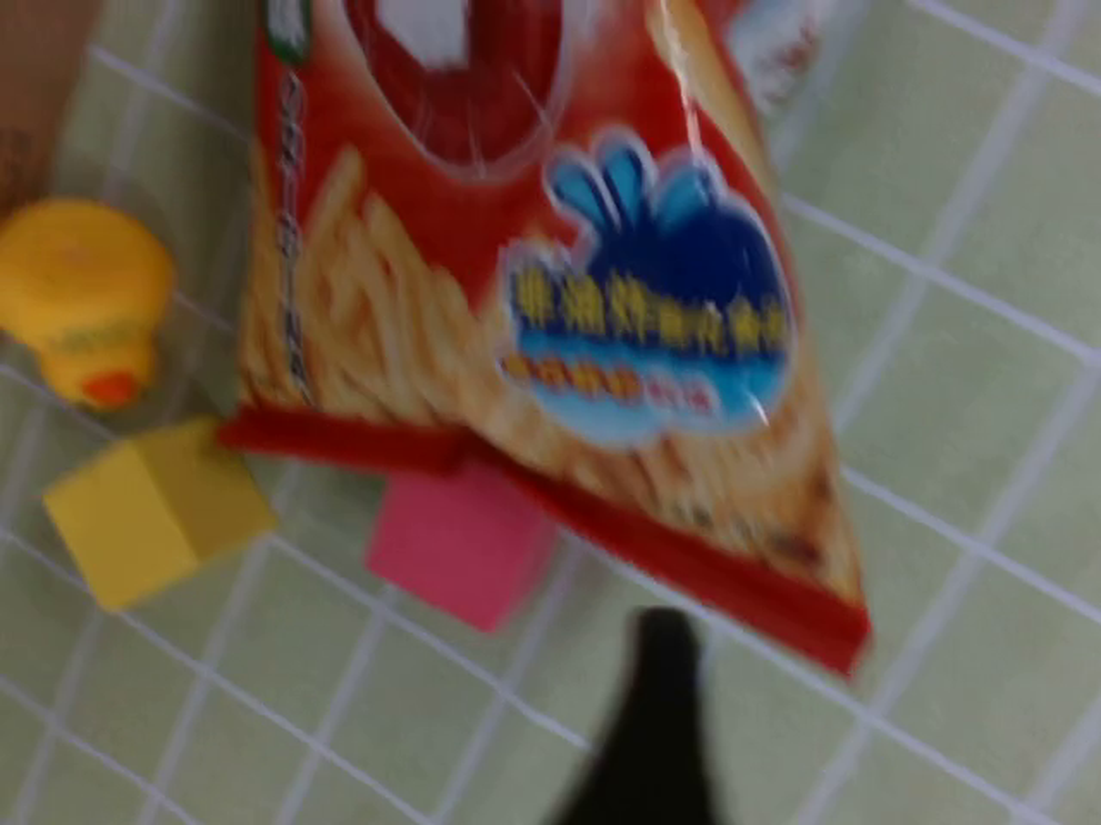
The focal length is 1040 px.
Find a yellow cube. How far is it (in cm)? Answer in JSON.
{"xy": [153, 511], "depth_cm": 25.5}
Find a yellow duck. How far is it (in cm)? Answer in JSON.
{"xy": [78, 293], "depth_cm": 25.5}
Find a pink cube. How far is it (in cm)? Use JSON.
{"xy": [455, 542], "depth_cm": 23.3}
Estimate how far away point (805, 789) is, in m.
0.25
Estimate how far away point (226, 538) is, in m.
0.27
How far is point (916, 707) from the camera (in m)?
0.24
